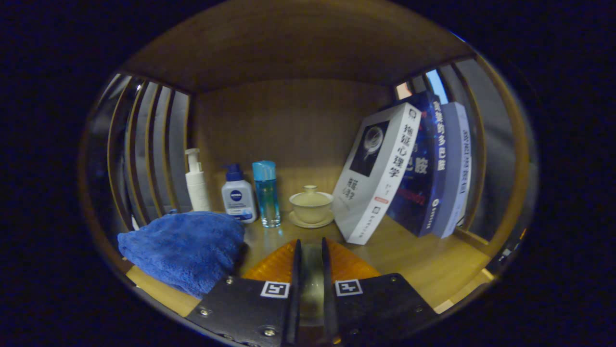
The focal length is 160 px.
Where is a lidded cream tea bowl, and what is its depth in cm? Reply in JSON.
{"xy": [311, 206], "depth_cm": 24.6}
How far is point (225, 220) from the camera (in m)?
0.20
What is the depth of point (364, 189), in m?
0.22
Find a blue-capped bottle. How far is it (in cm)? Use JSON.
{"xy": [237, 194], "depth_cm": 27.4}
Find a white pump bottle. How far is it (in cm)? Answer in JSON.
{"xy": [196, 180], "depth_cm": 25.6}
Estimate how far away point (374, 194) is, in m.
0.19
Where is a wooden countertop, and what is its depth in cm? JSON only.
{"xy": [423, 265], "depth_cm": 13.3}
